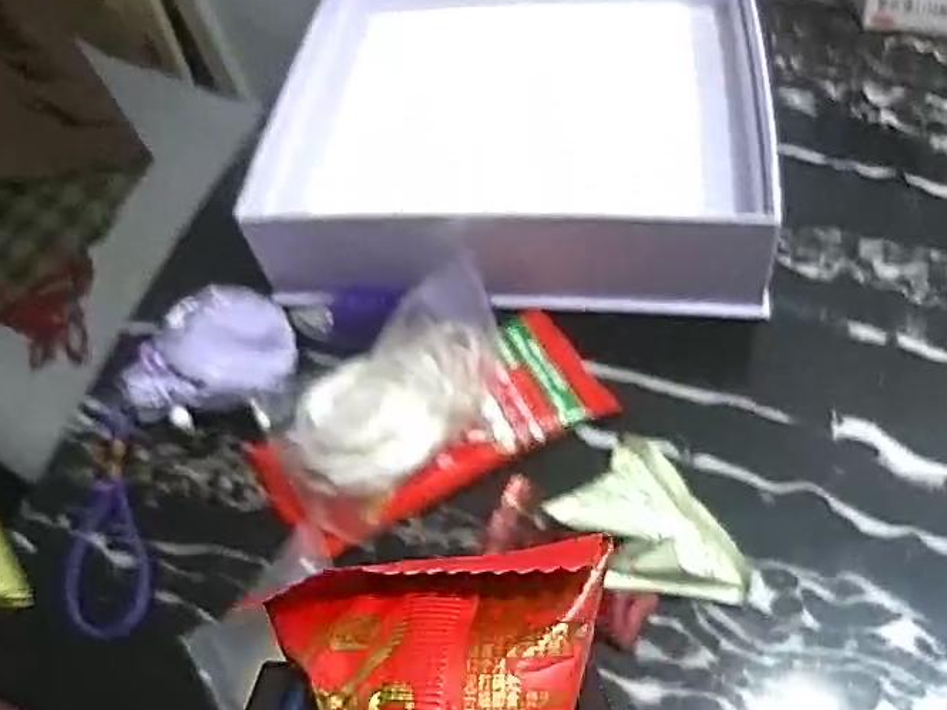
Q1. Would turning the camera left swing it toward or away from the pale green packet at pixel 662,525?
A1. Away from

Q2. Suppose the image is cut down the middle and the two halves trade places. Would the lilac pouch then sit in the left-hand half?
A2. No

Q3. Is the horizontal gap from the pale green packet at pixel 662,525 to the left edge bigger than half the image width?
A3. Yes

